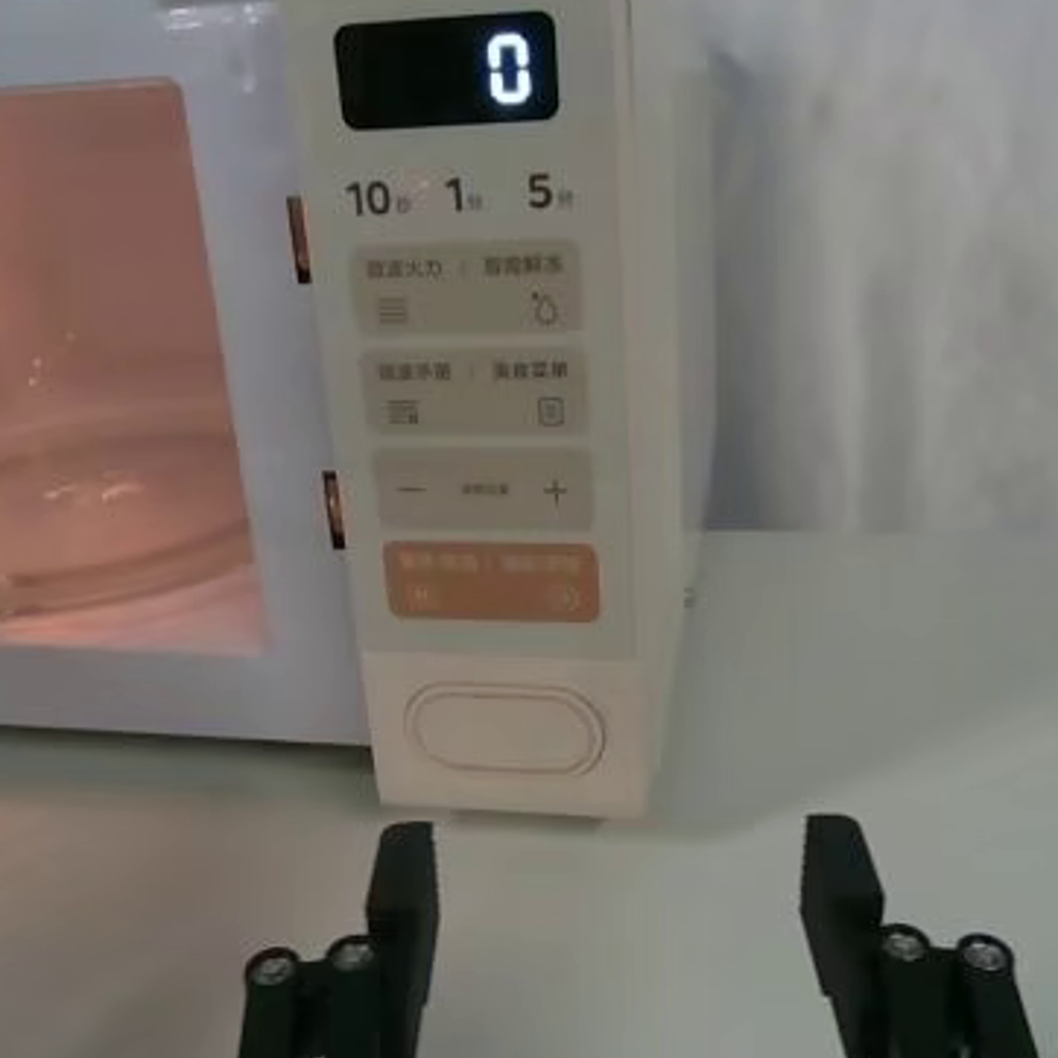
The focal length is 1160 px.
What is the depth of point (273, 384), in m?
0.301
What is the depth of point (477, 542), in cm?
30.5
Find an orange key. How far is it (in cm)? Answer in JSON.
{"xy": [495, 585], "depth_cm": 30.8}
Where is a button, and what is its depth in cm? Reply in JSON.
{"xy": [504, 729], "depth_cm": 32.4}
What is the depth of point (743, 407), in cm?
61.1
